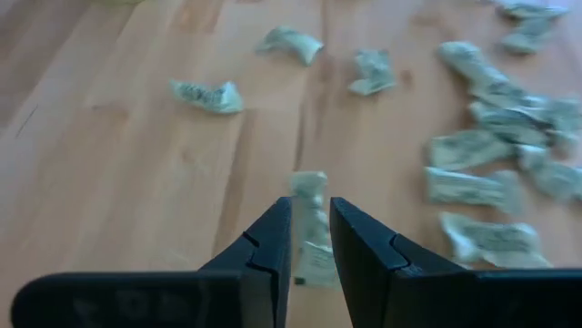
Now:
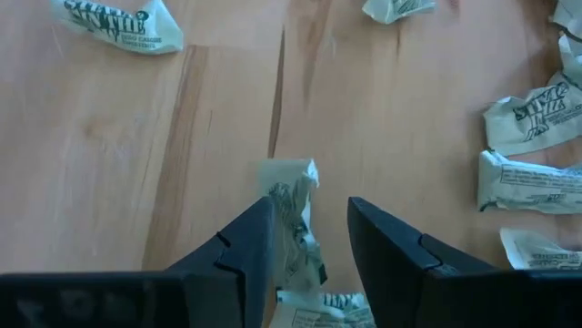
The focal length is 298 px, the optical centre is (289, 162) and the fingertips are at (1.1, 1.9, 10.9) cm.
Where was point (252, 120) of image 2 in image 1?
[284, 150]
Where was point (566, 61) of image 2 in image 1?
[479, 116]
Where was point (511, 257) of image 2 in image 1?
[448, 228]
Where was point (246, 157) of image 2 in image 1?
[281, 171]
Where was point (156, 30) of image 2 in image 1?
[227, 100]
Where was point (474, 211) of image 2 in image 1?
[424, 203]
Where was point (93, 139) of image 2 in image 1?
[188, 161]
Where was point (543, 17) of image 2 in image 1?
[463, 91]
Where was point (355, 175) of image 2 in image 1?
[348, 182]
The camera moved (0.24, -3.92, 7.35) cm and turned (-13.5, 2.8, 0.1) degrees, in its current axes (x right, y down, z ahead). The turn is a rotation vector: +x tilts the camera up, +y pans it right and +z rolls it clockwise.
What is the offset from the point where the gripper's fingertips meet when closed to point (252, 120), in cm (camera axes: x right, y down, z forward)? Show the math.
Match in image 1: (284, 150)
Lens distortion: small
Without the rotation = (284, 150) rotated by (13.5, -2.8, -0.1) degrees = (269, 78)
Parallax in y = 78 - 120 = -42 px
Pixels from centre = 78 - 162 = -84 px
Depth = (focal length * move down - pixels from centre * move ahead) / parallax = (298 * (-3.92) - (-84) * 7.35) / (-42) = (-1168.16 - (-617.4)) / (-42) = -550.76 / (-42) = 13.1 cm
Right of the camera = (x - centre x) * depth / focal length = (252 - 289) * 13.1 / 298 = -1.6 cm
Down from the camera = (y - centre y) * depth / focal length = (120 - 162) * 13.1 / 298 = -1.8 cm
From the fingertips = (right, down, depth) - fingertips = (-1.6, -1.8, 13.1) - (1.1, 1.9, 10.9) = (-2.7, -3.7, 2.2) cm
Would closing now pinch that exact spot? no
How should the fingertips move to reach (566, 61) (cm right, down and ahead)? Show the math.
Match in image 1: (479, 116)
Lens distortion: small
Without the rotation = (479, 116) rotated by (13.5, -2.8, -0.1) degrees = (471, 42)
Parallax in x = 471 - 566 = -95 px
Pixels from centre = 471 - 289 = 182 px
Depth = (focal length * move right - pixels from centre * move ahead) / parallax = (298 * 0.24 - 182 * 7.35) / (-95) = (71.52 - 1337.7) / (-95) = -1266.18 / (-95) = 13.3 cm
Right of the camera ~ 12.5 cm
Down from the camera ~ -4.6 cm
From the fingertips = (right, down, depth) - fingertips = (12.5, -4.6, 13.3) - (1.1, 1.9, 10.9) = (11.4, -6.5, 2.4) cm
Would closing now pinch that exact spot? no
